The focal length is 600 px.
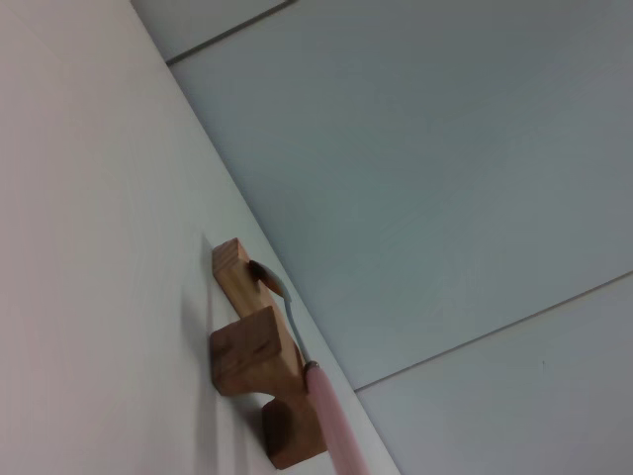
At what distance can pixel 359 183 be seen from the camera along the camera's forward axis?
2.022ft

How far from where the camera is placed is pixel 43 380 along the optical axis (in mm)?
133

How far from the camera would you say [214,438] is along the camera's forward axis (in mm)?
209

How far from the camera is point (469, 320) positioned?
0.681 metres

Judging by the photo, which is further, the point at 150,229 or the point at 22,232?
the point at 150,229

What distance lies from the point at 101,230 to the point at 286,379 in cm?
9.0

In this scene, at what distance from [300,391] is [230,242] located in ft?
0.409

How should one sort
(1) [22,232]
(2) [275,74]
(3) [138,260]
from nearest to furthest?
(1) [22,232] < (3) [138,260] < (2) [275,74]

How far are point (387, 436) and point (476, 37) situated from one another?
45.7 centimetres

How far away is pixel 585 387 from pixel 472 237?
255mm

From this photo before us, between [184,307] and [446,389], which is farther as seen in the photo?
[446,389]

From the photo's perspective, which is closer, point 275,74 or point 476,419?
point 275,74

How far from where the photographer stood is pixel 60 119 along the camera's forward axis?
219mm

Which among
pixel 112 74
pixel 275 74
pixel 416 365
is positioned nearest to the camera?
pixel 112 74

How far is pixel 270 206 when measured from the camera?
2.026 feet

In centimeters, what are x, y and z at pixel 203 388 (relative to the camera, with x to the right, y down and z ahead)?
(-3.9, 5.5, 22.3)

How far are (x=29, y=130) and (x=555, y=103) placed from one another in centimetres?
54.1

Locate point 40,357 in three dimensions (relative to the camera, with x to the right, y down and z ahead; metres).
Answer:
(-0.060, 0.026, 0.135)

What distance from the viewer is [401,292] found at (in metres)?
0.662

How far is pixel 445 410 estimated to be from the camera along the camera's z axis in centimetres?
71.6

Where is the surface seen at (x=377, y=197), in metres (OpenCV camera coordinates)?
(0.070, -0.044, 0.623)

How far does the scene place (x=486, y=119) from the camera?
604 millimetres

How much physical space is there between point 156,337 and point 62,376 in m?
0.064
